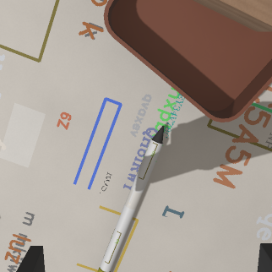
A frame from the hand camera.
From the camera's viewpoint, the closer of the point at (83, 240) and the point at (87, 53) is the point at (87, 53).
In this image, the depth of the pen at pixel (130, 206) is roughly 22.4 centimetres.
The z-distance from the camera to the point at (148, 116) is 21.7 centimetres.
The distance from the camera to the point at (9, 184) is 22.9 centimetres.
